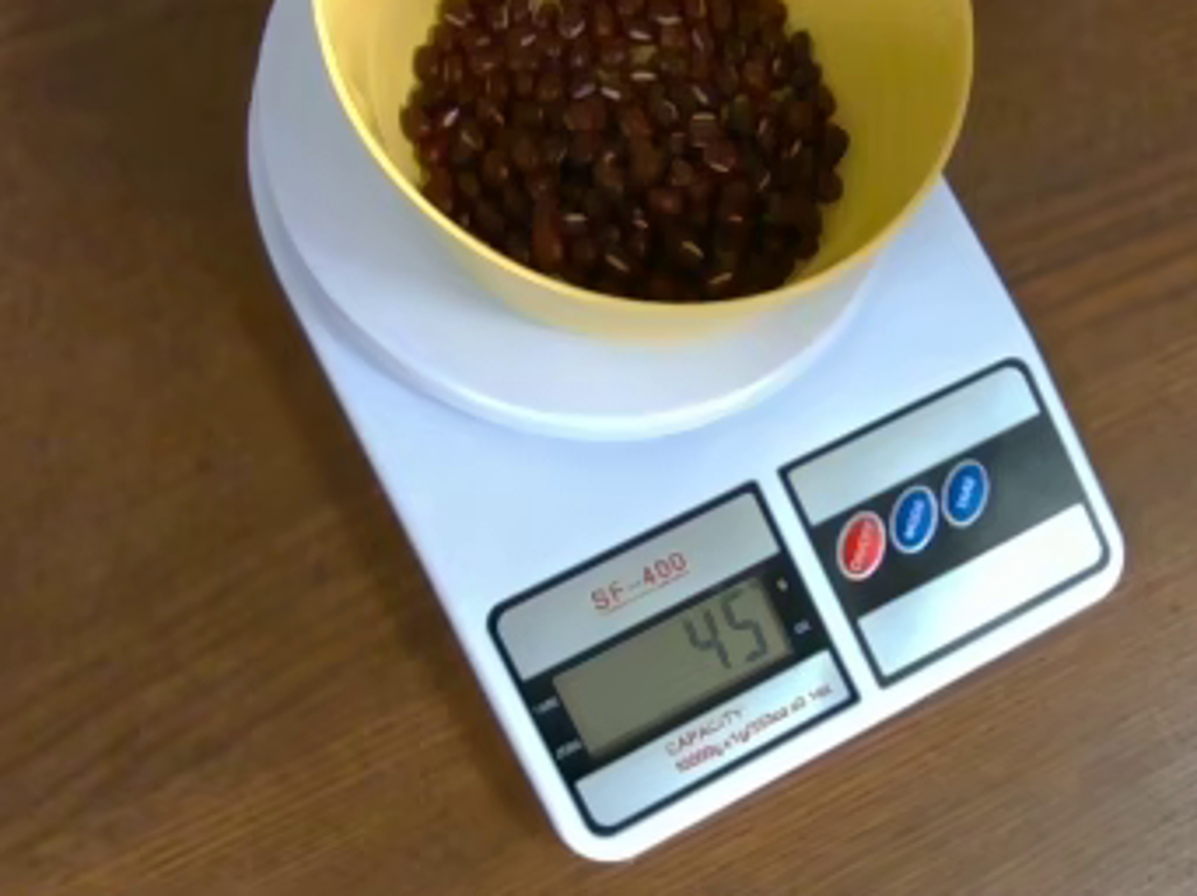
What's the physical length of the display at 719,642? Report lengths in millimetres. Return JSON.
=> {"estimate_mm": 51}
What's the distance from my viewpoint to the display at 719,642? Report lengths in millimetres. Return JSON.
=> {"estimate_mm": 255}
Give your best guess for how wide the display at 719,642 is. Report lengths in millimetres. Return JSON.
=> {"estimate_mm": 19}
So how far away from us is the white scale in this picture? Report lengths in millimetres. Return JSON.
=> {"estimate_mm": 257}
